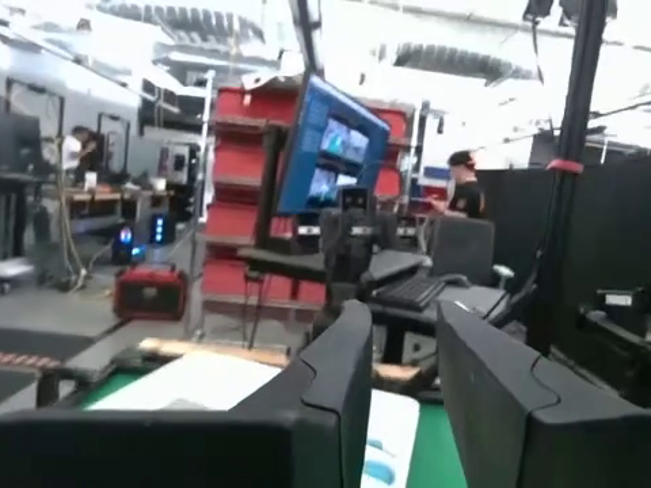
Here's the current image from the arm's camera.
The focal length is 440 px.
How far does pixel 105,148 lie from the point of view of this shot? 4.60 metres
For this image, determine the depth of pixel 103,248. 4.26 metres
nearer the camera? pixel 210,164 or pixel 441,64 pixel 210,164
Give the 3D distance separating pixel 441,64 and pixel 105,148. 3.38 metres
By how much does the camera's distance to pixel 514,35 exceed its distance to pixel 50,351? 0.94 metres
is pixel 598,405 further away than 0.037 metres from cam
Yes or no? yes
